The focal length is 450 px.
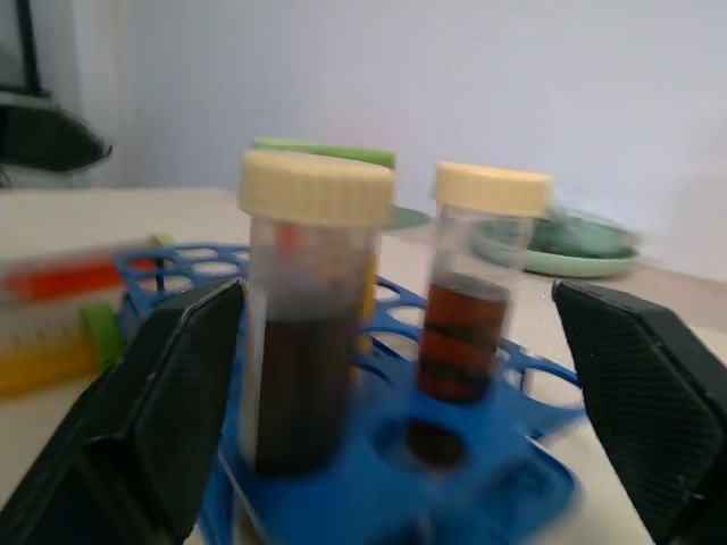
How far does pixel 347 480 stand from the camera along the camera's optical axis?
10.4 cm

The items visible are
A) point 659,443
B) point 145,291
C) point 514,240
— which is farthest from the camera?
point 145,291

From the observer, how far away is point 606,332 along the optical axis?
7.9 cm

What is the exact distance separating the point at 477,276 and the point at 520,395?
0.158ft

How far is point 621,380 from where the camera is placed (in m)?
0.074

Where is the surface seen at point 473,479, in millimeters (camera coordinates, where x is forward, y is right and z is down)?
(111, 28, 52)

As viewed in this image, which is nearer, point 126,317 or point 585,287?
point 585,287

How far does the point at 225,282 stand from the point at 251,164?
24 millimetres

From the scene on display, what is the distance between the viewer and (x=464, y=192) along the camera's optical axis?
123 mm

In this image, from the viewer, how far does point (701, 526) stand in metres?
0.060

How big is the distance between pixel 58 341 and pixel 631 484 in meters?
0.232

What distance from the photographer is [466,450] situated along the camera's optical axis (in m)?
0.122

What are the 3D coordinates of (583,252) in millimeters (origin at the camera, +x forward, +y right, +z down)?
(480, 240, -19)

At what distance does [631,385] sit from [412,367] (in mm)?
94

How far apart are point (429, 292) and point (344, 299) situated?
53 millimetres

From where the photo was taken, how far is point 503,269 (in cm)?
12.9

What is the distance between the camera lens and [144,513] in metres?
0.061

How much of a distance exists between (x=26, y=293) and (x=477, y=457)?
11.75 inches

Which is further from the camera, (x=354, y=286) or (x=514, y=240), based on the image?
(x=514, y=240)

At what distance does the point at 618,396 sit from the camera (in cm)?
7.5

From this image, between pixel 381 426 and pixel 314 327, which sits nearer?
pixel 314 327

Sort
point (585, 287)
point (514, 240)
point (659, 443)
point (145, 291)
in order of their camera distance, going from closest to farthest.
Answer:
point (659, 443) < point (585, 287) < point (514, 240) < point (145, 291)

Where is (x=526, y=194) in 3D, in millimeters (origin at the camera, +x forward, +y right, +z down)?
(119, 44, -20)
